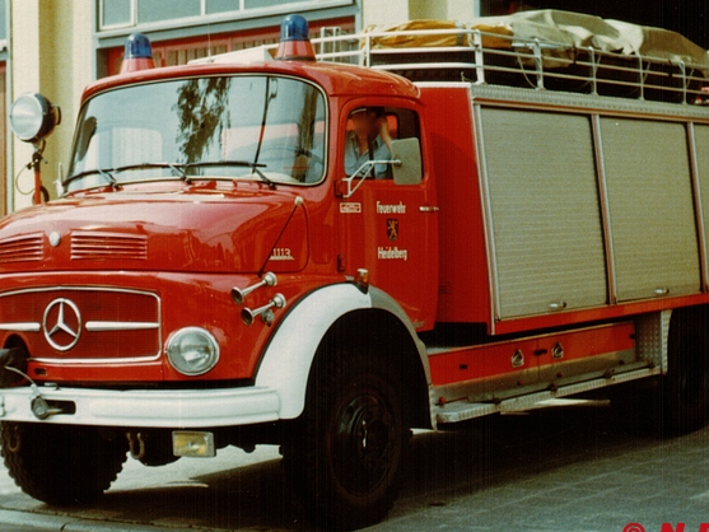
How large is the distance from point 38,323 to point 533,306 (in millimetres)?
3338

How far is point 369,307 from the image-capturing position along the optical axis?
7468mm

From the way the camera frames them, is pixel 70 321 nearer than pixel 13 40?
Yes

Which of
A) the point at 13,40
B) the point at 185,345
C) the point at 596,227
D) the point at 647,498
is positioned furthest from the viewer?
the point at 13,40

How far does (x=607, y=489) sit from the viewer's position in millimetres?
8526

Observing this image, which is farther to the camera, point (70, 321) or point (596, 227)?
point (596, 227)

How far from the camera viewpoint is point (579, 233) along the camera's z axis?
9.71 metres

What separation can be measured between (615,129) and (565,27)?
89 centimetres

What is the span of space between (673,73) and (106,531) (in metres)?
6.32

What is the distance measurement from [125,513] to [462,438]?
3680 millimetres

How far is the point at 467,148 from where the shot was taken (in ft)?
28.2

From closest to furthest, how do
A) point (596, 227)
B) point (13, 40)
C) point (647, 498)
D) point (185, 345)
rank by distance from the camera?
point (185, 345) < point (647, 498) < point (596, 227) < point (13, 40)

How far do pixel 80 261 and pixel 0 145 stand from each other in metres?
9.83

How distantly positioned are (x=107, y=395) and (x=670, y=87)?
6.37 m

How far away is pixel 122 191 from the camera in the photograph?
7751mm

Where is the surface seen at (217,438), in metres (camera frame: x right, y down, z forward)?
(-0.72, 0.90, 7.20)

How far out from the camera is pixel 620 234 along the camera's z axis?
10.2 m

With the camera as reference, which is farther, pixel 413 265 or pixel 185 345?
pixel 413 265

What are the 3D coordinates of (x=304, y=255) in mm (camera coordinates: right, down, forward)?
(-272, -59, 7520)

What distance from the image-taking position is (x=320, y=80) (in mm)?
7841

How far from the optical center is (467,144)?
28.3 ft

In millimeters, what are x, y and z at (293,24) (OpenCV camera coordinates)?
(-365, -1440, 8197)

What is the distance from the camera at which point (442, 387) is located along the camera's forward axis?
8318 mm
